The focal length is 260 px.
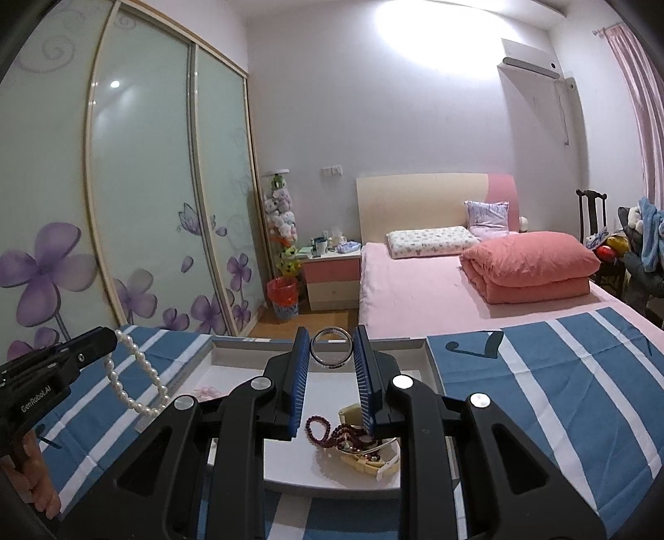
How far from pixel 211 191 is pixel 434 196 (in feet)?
5.617

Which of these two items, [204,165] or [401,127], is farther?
[401,127]

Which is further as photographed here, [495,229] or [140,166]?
[495,229]

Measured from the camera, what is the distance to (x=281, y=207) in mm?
2039

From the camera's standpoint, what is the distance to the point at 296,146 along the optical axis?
205.6 centimetres

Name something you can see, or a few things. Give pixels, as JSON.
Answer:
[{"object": "cream-coloured bracelet", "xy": [369, 461]}, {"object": "pink bead bracelet", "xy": [207, 391]}, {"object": "plain silver metal bangle", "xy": [330, 348]}]

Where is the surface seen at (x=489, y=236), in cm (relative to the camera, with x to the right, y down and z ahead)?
(119.1, -25.0, 166.9)

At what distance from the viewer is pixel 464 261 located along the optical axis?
1.367 m

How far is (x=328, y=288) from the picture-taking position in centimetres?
203.0

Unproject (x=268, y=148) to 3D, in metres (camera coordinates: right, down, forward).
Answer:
(-0.574, -1.095, 2.091)

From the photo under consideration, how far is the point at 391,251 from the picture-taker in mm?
1789

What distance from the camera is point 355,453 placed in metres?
0.178

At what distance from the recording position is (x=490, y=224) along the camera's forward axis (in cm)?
180.1

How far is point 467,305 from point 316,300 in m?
1.290

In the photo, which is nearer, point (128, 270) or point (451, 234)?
point (128, 270)

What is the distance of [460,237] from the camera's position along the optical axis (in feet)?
5.537

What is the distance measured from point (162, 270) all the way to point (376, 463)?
1.304 meters

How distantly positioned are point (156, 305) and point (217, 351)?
37.14 inches
